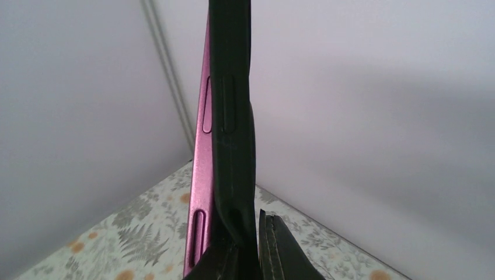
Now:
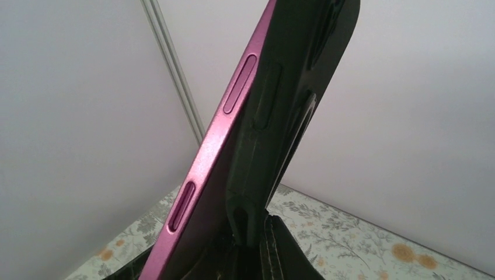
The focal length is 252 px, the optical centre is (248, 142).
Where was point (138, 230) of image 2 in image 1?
[113, 224]
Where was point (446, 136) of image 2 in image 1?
[439, 169]
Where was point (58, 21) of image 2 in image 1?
out of view
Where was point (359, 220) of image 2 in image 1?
[340, 240]
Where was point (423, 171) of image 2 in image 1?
[411, 201]
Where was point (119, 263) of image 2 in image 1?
[89, 258]
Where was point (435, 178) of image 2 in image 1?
[423, 210]
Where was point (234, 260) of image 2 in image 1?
on the gripper
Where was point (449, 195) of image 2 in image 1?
[435, 229]
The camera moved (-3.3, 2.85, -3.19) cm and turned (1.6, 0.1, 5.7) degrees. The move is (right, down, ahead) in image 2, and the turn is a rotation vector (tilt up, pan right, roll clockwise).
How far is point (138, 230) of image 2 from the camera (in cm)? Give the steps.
Same point in image 1: (113, 224)
Lens distortion: small
Corrected for the turn = (113, 224) rotated by (-1.6, -0.1, -5.7) degrees = (120, 245)
Parallax in x = 120 - 138 = -18 px
Pixels from centre = 120 - 248 = -128 px
Depth = (focal length * move right - pixels from centre * move ahead) / parallax = (252 * (-3.3) - (-128) * (-3.19)) / (-18) = (-831.6 - 408.32) / (-18) = -1239.92 / (-18) = 68.9 cm
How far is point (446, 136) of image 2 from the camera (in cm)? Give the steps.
Same point in image 1: (439, 169)
Lens distortion: small
Corrected for the turn = (439, 169) rotated by (-1.6, -0.1, -5.7) degrees = (441, 157)
Parallax in y = 157 - 136 = 21 px
Pixels from centre = 157 - 142 = 15 px
Depth = (focal length * move down - pixels from centre * move ahead) / parallax = (252 * 2.85 - 15 * (-3.19)) / 21 = (718.2 - (-47.85)) / 21 = 766.05 / 21 = 36.5 cm
